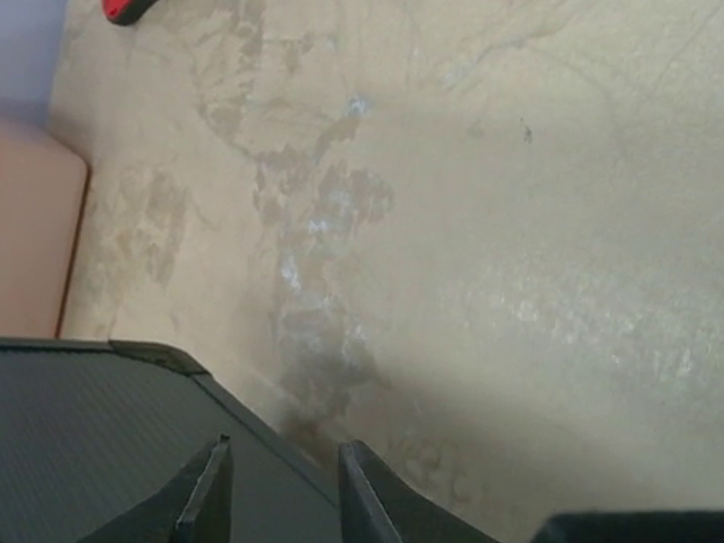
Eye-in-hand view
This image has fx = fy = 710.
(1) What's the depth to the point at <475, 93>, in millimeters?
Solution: That's 318 mm.
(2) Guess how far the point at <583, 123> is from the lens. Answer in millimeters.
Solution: I'd say 277 mm.
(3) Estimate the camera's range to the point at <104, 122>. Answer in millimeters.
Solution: That's 647 mm.
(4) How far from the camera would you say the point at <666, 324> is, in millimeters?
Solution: About 248 mm.
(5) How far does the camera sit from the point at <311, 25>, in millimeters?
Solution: I'd say 413 mm.
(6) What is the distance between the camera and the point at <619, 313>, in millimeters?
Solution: That's 261 mm.
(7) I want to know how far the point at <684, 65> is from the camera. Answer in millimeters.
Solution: Looks like 251 mm.
